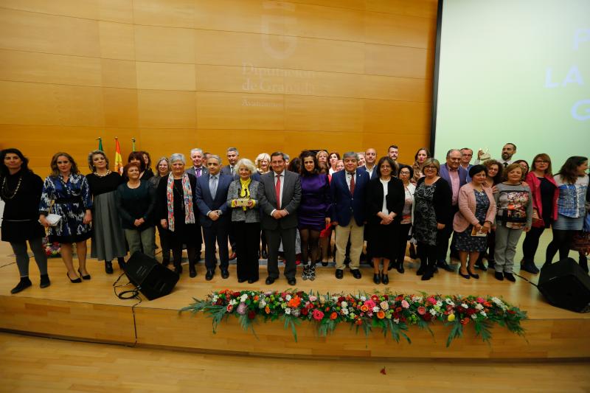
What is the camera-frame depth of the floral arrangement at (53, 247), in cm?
355.3
